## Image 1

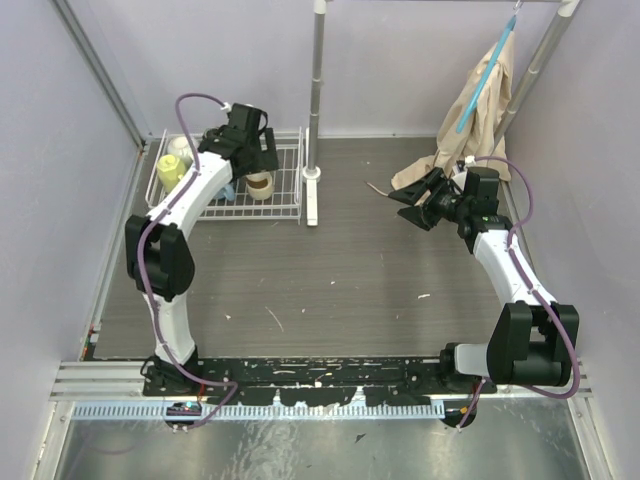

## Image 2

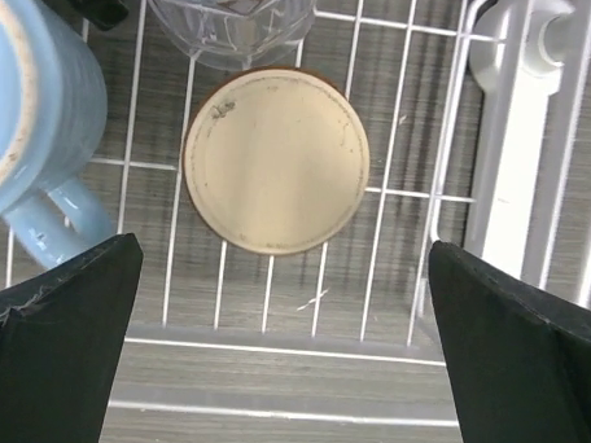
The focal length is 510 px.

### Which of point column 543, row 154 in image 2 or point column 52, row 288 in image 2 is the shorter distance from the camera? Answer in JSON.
{"result": "point column 52, row 288 in image 2"}

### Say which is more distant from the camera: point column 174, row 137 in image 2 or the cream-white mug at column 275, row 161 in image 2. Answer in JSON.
{"result": "point column 174, row 137 in image 2"}

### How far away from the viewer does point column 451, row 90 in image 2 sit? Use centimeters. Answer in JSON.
{"result_cm": 28}

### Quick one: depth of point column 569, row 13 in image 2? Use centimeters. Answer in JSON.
{"result_cm": 25}

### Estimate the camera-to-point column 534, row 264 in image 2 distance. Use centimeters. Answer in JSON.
{"result_cm": 21}

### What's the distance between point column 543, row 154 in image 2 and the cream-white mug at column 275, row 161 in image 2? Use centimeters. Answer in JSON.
{"result_cm": 22}

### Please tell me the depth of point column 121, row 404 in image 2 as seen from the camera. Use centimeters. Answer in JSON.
{"result_cm": 20}

